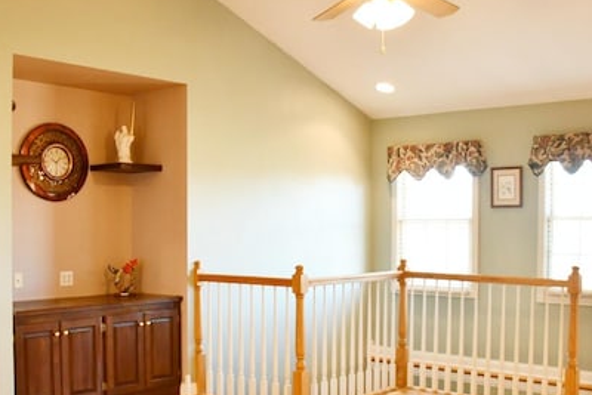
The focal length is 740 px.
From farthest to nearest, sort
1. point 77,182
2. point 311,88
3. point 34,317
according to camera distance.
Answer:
point 311,88 > point 77,182 > point 34,317

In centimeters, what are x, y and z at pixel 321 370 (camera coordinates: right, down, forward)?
(25, 168, 709)

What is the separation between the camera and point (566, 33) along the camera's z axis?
5.75m

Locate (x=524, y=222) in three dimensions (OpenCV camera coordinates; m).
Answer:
(2.15, 0.24, 7.04)

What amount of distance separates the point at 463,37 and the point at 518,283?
202 cm

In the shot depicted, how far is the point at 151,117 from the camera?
6.23 m

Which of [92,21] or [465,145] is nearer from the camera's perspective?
[92,21]

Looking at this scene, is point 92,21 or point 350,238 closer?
point 92,21

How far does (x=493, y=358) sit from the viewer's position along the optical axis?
283 inches

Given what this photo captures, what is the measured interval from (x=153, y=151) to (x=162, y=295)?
47.6 inches

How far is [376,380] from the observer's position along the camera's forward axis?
6107mm

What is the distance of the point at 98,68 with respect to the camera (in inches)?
211

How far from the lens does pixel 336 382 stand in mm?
6724

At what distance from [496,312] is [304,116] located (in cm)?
266

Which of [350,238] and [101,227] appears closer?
[101,227]

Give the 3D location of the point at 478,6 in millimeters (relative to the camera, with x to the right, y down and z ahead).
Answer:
(1353, -1411, 5628)

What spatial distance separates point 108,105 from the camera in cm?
628

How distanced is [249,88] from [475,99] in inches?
88.5

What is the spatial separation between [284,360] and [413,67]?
2850 millimetres

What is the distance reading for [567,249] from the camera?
6794 millimetres

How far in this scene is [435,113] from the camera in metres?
7.67

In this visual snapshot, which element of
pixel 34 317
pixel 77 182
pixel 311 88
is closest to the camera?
pixel 34 317

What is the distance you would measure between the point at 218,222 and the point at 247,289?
25.3 inches
